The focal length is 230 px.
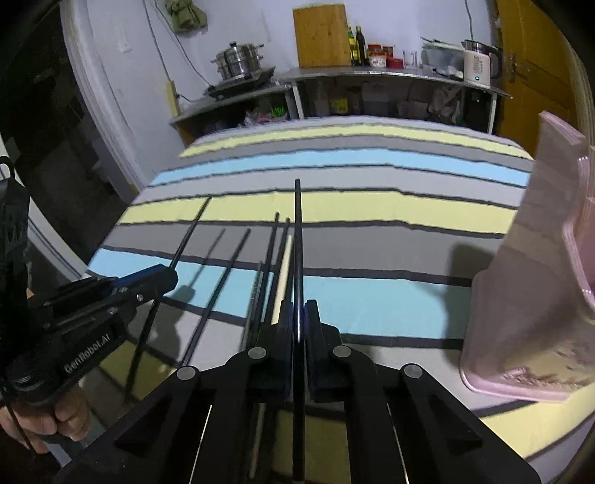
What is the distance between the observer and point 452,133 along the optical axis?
30.0 cm

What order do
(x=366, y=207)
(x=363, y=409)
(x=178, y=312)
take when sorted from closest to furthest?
(x=363, y=409), (x=178, y=312), (x=366, y=207)

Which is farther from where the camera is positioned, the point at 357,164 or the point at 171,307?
the point at 357,164

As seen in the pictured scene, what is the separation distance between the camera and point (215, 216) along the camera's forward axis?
255 millimetres

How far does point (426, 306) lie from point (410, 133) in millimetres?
304

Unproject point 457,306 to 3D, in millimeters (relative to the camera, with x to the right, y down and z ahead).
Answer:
(119, 42, 133)

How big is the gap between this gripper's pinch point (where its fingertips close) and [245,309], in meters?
0.060

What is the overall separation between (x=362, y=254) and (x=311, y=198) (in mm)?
91

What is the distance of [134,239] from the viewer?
271 millimetres

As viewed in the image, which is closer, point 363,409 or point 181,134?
point 363,409

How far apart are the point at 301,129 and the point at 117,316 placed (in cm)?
40.0

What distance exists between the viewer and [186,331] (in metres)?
0.167

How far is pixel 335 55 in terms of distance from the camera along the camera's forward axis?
939 millimetres

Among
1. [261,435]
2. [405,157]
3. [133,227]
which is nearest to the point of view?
[261,435]

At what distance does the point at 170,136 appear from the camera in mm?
1067

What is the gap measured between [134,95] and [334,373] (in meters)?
1.358

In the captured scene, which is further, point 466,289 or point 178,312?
point 178,312

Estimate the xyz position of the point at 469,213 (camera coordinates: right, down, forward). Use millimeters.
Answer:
(177, -37, 183)

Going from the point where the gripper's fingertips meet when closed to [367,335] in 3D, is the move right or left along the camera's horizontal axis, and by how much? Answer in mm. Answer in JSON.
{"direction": "right", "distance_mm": 46}

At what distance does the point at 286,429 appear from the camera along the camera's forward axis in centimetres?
10.9

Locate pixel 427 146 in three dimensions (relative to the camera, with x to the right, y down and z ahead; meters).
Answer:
(0.197, -0.155, 0.278)

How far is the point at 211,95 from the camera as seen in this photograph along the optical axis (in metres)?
0.954

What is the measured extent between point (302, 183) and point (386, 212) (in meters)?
0.105

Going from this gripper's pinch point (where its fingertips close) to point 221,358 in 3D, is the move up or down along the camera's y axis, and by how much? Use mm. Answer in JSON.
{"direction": "down", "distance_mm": 44}

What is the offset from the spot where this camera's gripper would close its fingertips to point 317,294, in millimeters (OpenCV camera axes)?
(15, -3, 37)

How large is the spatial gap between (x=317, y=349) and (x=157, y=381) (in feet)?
0.504

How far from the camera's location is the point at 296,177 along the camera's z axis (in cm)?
27.2
